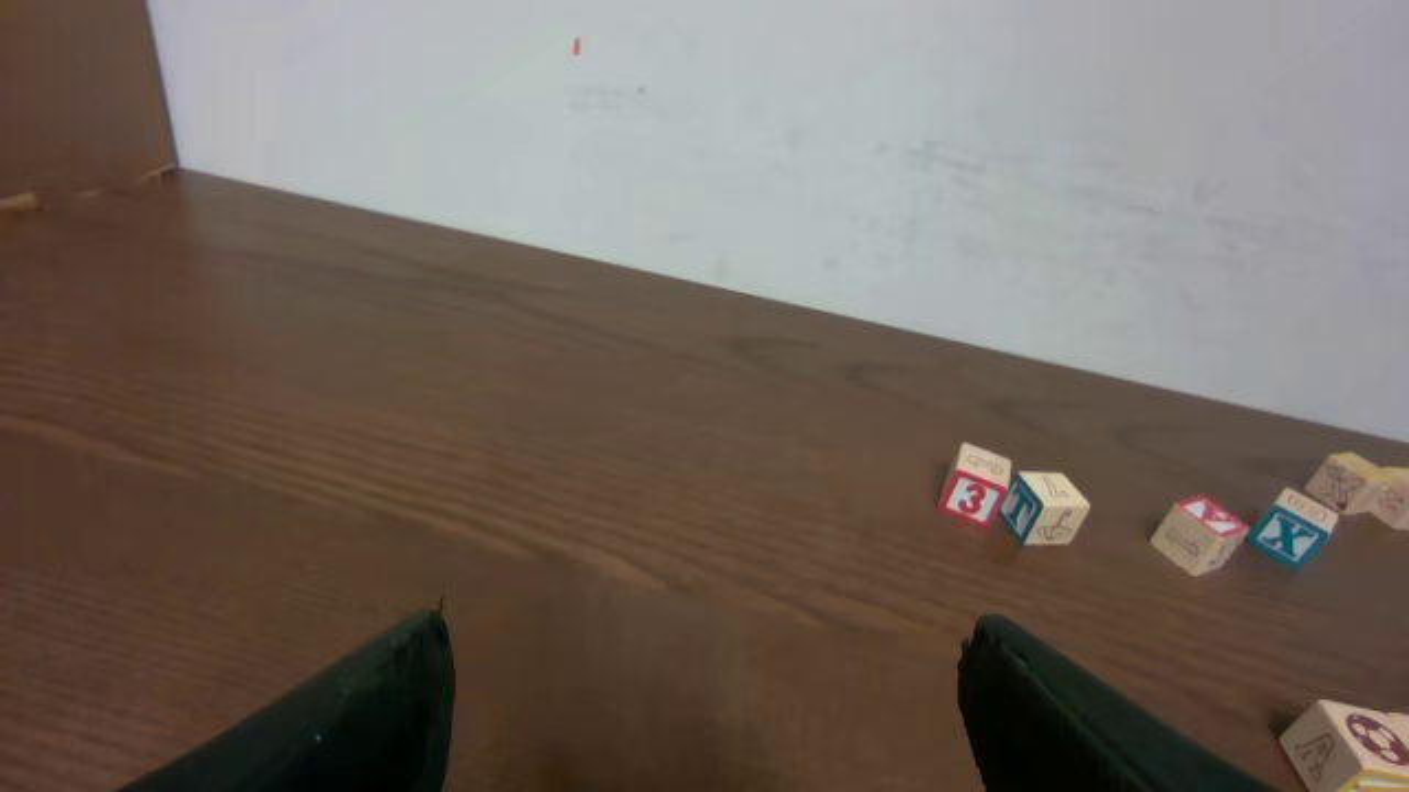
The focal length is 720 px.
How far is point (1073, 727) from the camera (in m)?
0.069
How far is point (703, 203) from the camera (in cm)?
58.4
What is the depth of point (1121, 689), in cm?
31.8
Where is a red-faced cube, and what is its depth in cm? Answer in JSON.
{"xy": [980, 474], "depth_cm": 39.1}
